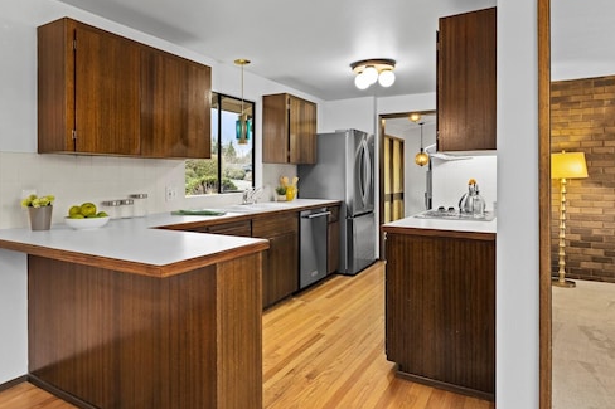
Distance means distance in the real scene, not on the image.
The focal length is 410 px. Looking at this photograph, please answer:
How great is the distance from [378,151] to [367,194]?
29.5 inches

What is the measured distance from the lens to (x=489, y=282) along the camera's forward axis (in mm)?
2261

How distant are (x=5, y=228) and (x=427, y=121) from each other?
24.7 ft

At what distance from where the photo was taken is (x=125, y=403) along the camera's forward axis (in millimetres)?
1977

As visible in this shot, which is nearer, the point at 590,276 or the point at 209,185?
the point at 590,276

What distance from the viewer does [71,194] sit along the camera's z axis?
2653mm

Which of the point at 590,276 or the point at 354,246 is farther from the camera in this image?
the point at 354,246

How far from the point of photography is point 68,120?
2.29 m

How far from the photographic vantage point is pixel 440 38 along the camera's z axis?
2.40 meters

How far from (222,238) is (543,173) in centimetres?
145

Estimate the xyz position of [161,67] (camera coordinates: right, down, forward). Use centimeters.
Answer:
(-104, -98, 287)

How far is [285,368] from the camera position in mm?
2637

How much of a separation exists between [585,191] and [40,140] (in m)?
3.20

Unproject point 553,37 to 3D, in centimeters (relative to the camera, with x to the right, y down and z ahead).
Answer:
(108, -74, 186)

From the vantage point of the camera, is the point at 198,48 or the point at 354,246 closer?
the point at 198,48

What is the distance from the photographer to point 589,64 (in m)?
2.38

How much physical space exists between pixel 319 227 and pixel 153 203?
192cm

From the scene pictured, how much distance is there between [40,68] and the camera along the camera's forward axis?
2.41m

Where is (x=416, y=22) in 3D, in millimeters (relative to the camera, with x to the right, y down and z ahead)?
(788, -1331, 3025)

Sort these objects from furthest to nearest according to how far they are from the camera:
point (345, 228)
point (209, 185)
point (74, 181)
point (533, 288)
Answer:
point (345, 228) > point (209, 185) > point (74, 181) > point (533, 288)

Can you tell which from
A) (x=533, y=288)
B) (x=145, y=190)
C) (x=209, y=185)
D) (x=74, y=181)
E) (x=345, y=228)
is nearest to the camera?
(x=533, y=288)

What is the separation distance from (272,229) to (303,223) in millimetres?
560

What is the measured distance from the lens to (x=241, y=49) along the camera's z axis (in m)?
3.60
